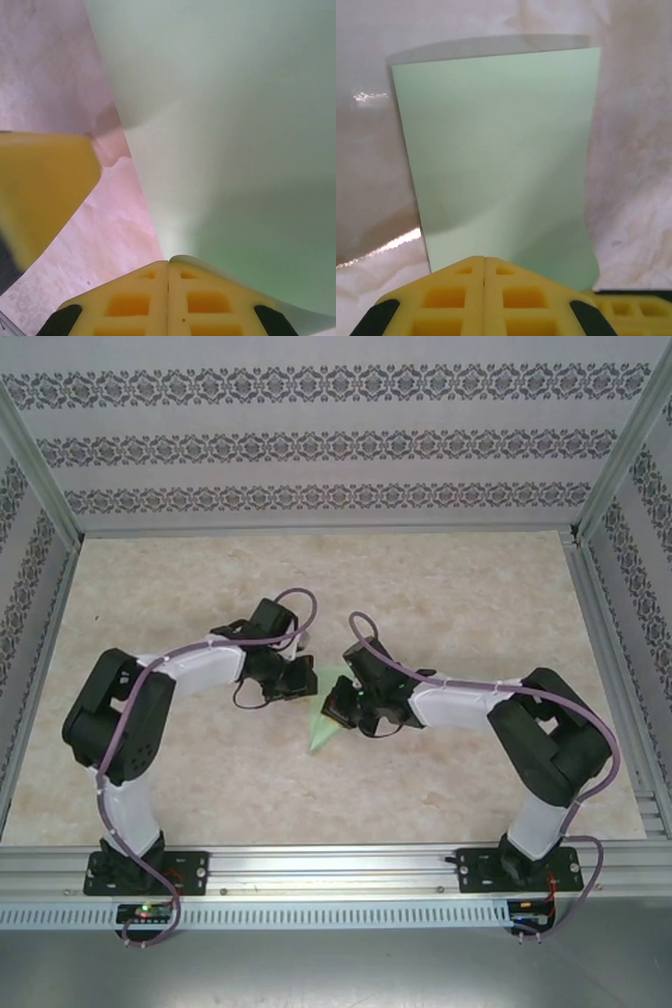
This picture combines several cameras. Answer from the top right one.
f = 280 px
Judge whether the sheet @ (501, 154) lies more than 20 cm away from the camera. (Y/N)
N
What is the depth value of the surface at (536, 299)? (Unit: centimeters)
Its depth is about 7.2 cm.
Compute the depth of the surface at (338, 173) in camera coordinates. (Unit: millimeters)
Maybe 83 mm.
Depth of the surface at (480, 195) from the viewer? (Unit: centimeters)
Roughly 11.9 cm.
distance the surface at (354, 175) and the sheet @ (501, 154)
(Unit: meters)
It comes to 0.059 m.
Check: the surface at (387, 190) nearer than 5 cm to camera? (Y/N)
N
